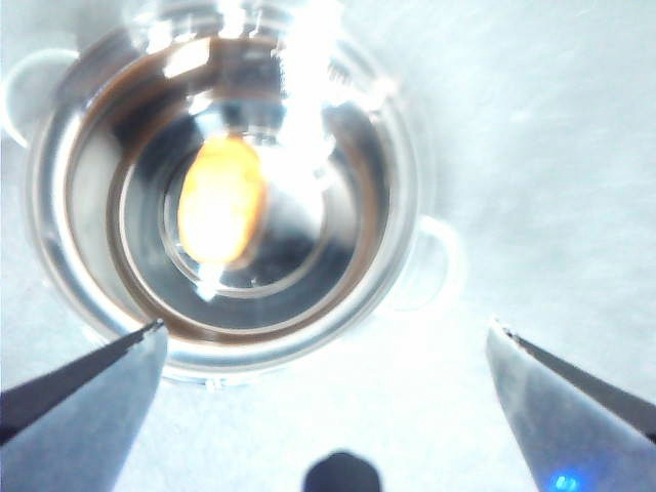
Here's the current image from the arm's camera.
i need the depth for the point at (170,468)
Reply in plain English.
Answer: I'd say 37.4 centimetres.
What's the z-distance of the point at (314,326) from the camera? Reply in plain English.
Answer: About 27.5 centimetres from the camera.
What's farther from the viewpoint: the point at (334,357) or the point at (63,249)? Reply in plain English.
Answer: It's the point at (334,357).
